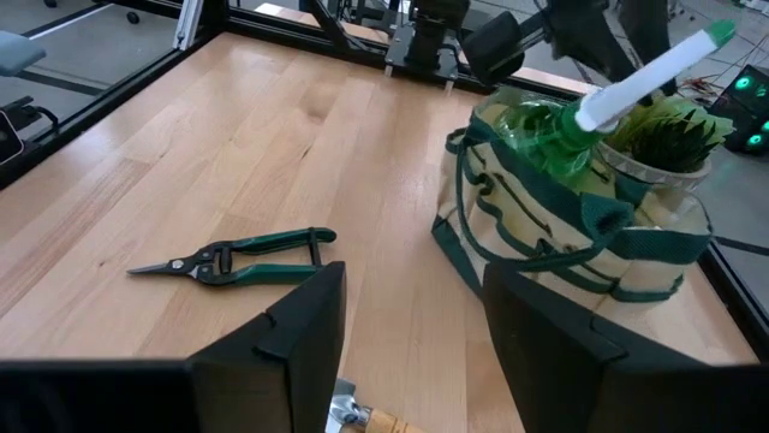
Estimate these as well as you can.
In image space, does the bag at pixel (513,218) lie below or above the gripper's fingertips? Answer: The bag at pixel (513,218) appears above the gripper's fingertips in the 2D image.
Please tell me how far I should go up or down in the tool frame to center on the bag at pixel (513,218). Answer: Go 4.5 cm down.
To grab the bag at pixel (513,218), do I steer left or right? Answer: Easy: right.
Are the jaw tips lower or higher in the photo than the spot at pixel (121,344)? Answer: In the photo, the jaw tips appear higher than the spot at pixel (121,344).
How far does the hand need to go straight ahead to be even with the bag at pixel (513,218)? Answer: The bag at pixel (513,218): 17.0 cm.
